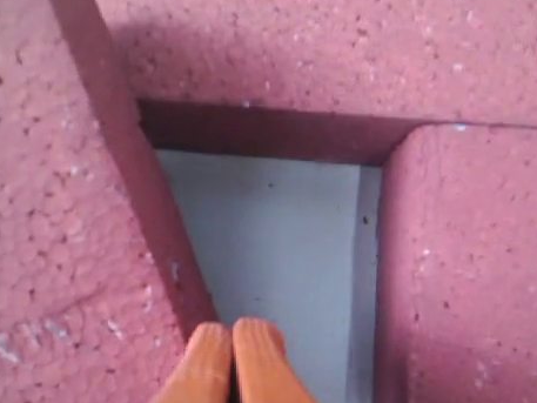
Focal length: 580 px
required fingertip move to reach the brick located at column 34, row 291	left by 0.04 meters, then up by 0.02 meters, then forward by 0.00 meters
